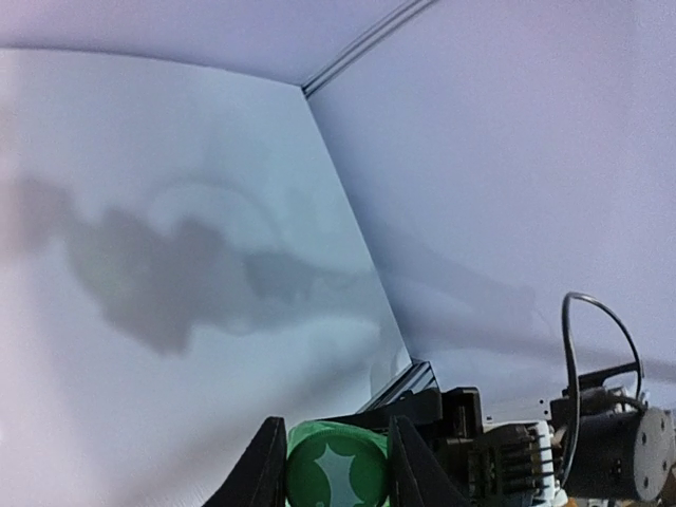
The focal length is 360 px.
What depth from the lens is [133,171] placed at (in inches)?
17.11

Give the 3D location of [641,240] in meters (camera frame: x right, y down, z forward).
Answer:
(0.556, -0.016, 0.490)

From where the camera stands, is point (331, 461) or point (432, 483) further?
point (331, 461)

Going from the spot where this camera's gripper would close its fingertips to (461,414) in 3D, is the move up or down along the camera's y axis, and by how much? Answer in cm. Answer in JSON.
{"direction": "down", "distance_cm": 4.2}

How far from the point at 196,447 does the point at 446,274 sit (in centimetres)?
58.0

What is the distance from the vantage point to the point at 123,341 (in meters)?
0.357

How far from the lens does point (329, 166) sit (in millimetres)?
778

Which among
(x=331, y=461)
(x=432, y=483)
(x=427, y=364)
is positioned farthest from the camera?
(x=427, y=364)

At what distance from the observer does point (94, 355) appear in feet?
1.066

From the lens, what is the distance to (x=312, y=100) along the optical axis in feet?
2.864

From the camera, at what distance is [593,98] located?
50.1 cm

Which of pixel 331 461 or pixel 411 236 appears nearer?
pixel 331 461

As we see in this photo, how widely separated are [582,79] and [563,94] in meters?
0.050

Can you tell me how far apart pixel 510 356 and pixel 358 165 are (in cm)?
54.8

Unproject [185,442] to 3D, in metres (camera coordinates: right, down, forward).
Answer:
(-0.181, 0.232, 0.364)

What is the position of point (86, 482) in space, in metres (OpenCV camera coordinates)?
(-0.264, 0.247, 0.260)

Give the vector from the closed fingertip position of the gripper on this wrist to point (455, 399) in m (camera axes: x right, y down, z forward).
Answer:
(0.069, 0.035, 0.096)

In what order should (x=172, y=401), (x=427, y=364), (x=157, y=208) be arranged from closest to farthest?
(x=172, y=401) → (x=157, y=208) → (x=427, y=364)

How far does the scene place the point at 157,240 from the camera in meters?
0.434

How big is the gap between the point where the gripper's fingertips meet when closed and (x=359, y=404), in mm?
551

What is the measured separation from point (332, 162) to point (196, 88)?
342 millimetres

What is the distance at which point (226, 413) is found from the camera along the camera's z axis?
418mm

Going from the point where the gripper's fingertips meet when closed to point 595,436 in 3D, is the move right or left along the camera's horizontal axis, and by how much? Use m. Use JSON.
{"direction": "right", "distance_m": 0.149}

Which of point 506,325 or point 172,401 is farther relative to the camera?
point 506,325

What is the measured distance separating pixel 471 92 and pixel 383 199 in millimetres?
306

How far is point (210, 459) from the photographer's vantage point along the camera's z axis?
0.376m

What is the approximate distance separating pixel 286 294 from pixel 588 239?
1.819ft
